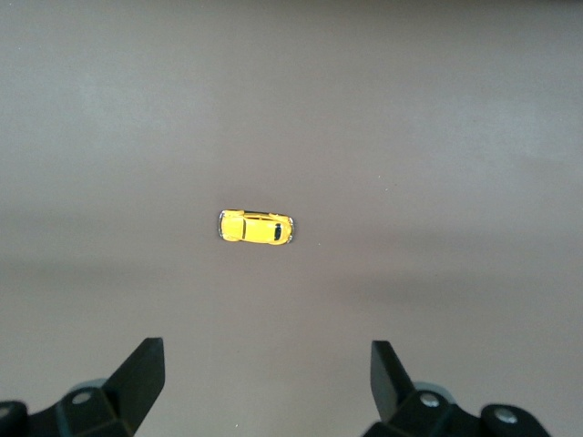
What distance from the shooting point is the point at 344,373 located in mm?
594

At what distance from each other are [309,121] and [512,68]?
310mm

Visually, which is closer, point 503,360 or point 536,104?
point 536,104

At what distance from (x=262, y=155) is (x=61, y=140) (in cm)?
30.1

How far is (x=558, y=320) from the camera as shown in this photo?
22.94 inches

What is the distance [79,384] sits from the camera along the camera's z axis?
1.935 ft

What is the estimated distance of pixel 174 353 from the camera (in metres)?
0.58

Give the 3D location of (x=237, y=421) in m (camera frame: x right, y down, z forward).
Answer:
(-0.098, 0.349, 0.606)

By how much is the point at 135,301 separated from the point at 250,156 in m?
0.30

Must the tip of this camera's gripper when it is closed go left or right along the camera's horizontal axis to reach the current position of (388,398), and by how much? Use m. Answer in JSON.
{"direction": "right", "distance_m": 0.043}

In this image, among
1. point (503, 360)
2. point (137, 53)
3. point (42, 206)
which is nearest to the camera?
point (137, 53)

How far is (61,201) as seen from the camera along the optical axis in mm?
537

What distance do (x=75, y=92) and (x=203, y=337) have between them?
1.386 ft

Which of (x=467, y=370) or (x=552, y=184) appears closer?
(x=552, y=184)

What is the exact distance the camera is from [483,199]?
547 millimetres

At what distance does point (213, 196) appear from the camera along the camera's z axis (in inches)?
21.26

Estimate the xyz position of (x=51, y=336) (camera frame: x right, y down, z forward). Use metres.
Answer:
(-0.398, 0.192, 0.574)

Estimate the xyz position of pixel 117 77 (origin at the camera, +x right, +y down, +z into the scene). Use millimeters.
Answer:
(-255, -207, 508)

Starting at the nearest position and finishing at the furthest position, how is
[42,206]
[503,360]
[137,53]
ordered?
1. [137,53]
2. [42,206]
3. [503,360]

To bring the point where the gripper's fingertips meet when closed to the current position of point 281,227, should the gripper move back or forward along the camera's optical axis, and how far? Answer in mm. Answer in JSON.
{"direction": "forward", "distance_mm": 355}

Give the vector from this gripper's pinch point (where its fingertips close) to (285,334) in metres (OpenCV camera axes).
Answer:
(-0.003, 0.129, 0.416)

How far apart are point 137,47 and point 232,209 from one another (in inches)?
10.61

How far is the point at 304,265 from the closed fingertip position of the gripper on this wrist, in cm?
39.8

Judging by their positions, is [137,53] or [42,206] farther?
[42,206]

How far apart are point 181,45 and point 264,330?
17.83 inches

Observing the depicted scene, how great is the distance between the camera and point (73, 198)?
1.759ft

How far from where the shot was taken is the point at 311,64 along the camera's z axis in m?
0.51
